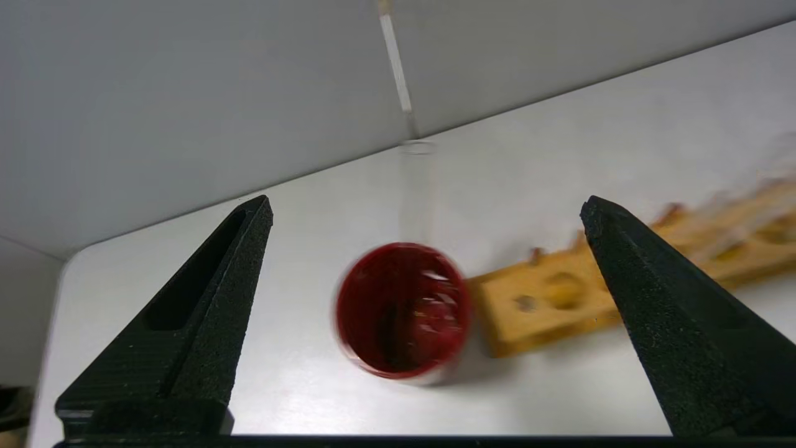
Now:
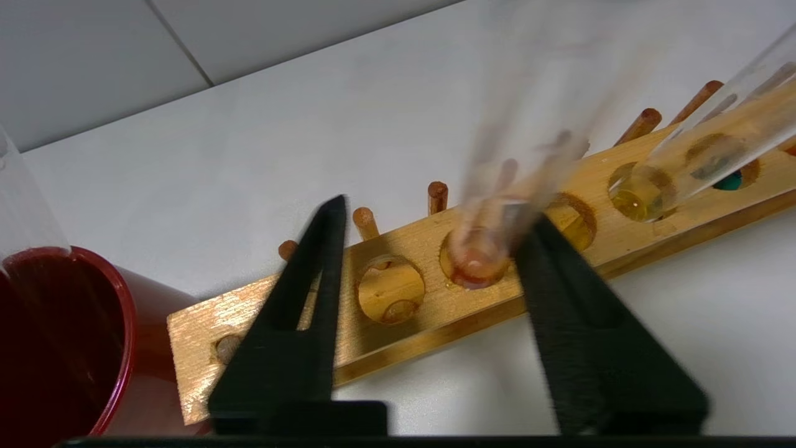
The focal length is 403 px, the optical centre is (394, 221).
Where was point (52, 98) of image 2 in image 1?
[316, 146]
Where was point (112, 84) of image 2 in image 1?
[353, 137]
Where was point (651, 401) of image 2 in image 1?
on the gripper
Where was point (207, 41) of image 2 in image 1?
[422, 109]
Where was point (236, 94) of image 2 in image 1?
[433, 144]
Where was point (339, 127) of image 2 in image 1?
[514, 171]
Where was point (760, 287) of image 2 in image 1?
out of view
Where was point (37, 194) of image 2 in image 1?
[297, 210]
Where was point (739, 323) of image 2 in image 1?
out of view
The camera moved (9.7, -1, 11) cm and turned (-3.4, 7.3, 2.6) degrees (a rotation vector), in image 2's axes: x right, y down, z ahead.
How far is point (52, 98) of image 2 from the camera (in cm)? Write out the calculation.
In image 1: (316, 146)
Lens distortion: small
With the camera's turn undone = (316, 146) rotated by (3.4, -7.3, -2.6) degrees = (256, 123)
Disparity in x = 256 - 52 = 204 px
Pixels from centre = 256 - 394 = -138 px
Depth = (focal length × move right - pixels from centre × move ahead) / disparity = (403 × 9.7 - (-138) × 11) / 204 = (3909.1 - (-1518)) / 204 = 5427.1 / 204 = 26.6 cm
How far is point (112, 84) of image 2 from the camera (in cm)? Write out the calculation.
In image 1: (353, 137)
Lens distortion: small
With the camera's turn undone = (353, 137) rotated by (3.4, -7.3, -2.6) degrees = (295, 113)
Disparity in x = 295 - 112 = 183 px
Pixels from centre = 295 - 394 = -99 px
Depth = (focal length × move right - pixels from centre × move ahead) / disparity = (403 × 9.7 - (-99) × 11) / 183 = (3909.1 - (-1089)) / 183 = 4998.1 / 183 = 27.3 cm
